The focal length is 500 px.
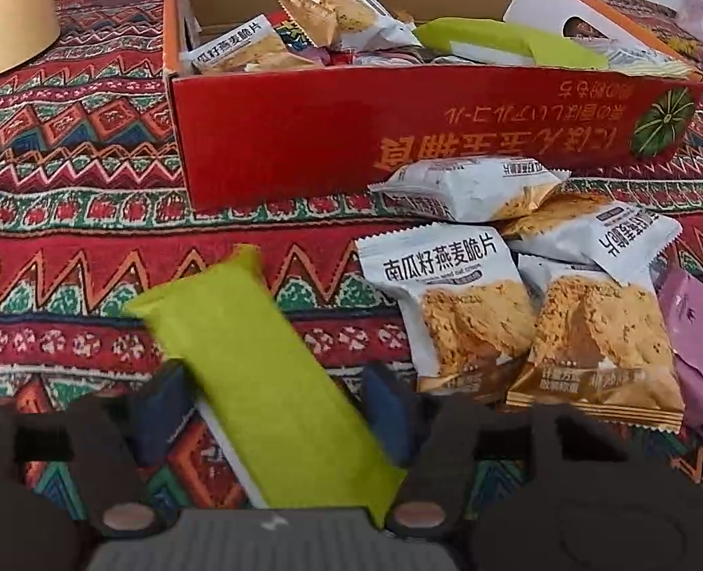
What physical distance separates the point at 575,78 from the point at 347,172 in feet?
0.408

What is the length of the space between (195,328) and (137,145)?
0.158m

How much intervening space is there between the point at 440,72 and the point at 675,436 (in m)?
0.179

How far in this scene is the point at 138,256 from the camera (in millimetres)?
200

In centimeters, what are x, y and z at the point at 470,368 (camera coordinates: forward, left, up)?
(15.8, -3.9, -2.7)

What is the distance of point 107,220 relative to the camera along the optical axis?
0.696 ft

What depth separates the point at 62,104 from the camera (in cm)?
28.0

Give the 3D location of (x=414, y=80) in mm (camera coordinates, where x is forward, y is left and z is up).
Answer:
(192, -28, 83)

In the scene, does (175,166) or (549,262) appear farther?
(175,166)

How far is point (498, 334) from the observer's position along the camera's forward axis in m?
0.166

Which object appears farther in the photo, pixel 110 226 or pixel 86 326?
pixel 110 226

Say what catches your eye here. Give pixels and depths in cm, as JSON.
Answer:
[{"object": "green packet", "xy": [262, 379], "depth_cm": 13.8}]

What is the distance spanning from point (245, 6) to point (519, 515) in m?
0.394

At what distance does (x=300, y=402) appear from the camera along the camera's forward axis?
135 mm

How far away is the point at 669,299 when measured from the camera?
0.595 feet

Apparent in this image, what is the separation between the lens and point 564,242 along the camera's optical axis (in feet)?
0.593

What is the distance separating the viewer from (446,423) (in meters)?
0.091

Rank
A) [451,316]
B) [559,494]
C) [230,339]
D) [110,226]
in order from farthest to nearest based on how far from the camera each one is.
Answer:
[110,226], [451,316], [230,339], [559,494]
